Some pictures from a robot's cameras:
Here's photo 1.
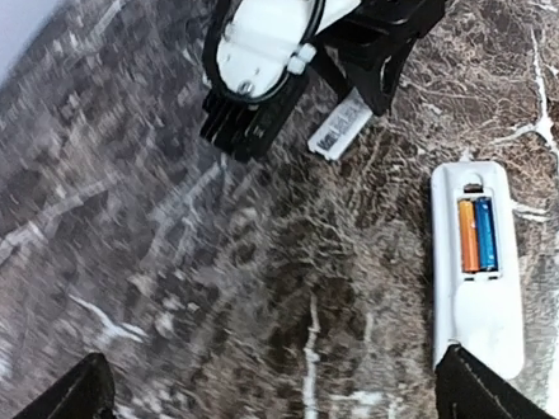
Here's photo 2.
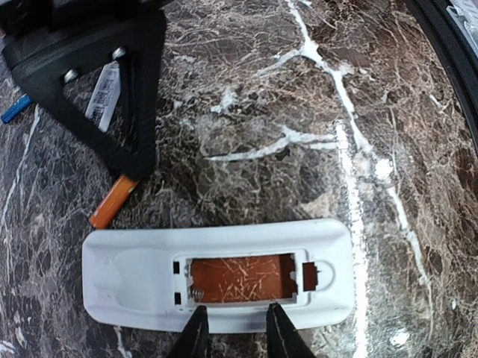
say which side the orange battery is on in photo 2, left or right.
left

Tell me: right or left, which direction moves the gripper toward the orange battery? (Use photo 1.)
right

